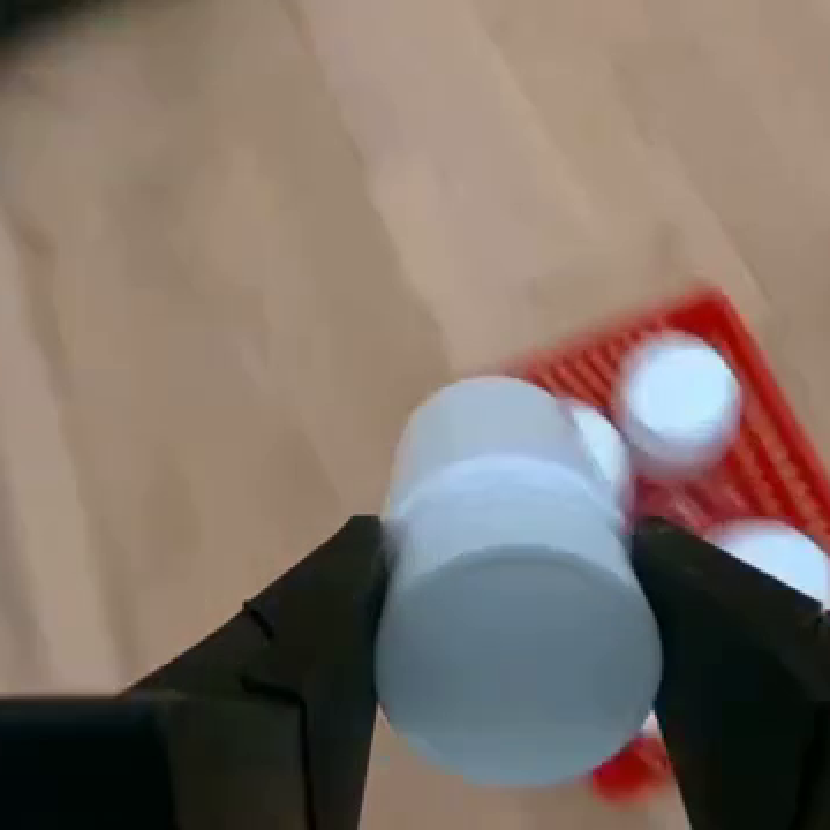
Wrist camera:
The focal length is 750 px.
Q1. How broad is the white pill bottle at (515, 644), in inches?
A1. About 1.2 inches

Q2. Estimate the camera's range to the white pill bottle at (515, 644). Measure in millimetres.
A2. About 91 millimetres

